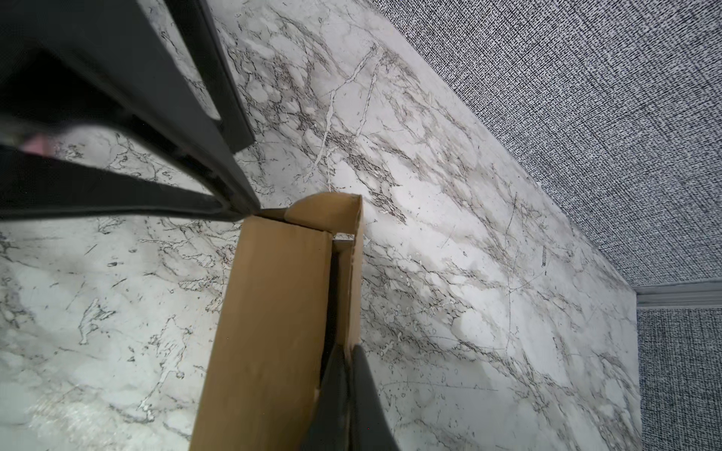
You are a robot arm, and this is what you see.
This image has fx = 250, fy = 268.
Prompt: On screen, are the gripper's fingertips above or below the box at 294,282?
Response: In the image, the gripper's fingertips are below the box at 294,282.

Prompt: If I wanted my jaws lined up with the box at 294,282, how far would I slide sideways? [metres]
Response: Approximately 0.025 metres to the left.

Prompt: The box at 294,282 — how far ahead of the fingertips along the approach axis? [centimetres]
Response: Approx. 3.2 centimetres.

